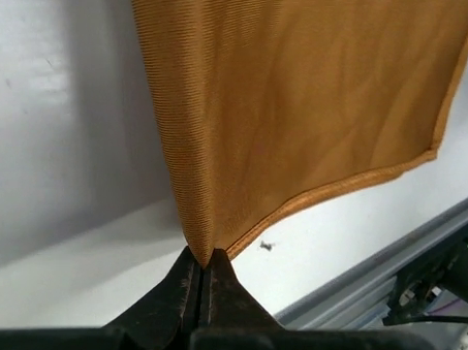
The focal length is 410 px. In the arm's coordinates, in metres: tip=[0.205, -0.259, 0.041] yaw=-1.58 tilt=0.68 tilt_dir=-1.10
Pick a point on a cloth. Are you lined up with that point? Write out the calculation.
Cloth: pixel (303, 72)
Spot straight below the gripper: (161, 211)
Gap right in the picture ≈ 0.078 m
Gap up in the picture ≈ 0.046 m
Picture right, in the arm's axes = (cos(yaw), sin(yaw)) = (cos(-1.58), sin(-1.58)) = (-0.009, -1.000)
Picture up, in the arm's axes = (-sin(yaw), cos(yaw)) = (1.000, -0.009)
Move = gap right · picture right + gap up · picture up = 0.078 · (-0.009, -1.000) + 0.046 · (1.000, -0.009) = (0.045, -0.078) m
New position = tip + move = (0.205, -0.259) + (0.045, -0.078) = (0.250, -0.337) m
Distance to move = √(0.045² + (-0.078)²) = 0.090 m
Lined up (within 0.02 m)? 0.090 ≥ 0.02, so no
